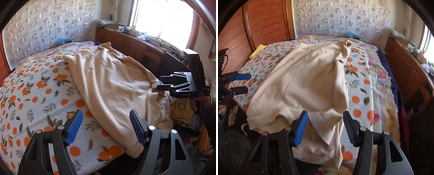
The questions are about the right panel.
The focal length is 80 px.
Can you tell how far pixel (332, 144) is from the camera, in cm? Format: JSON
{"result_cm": 11.3}
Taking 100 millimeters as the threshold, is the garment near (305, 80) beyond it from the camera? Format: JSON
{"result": true}
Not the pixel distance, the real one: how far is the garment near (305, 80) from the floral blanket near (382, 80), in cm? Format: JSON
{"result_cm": 68.1}
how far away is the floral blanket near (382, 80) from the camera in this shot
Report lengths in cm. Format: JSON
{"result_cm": 59.4}
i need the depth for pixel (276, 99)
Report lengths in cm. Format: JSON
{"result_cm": 15.9}
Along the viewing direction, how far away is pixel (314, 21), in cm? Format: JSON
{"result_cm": 149.8}
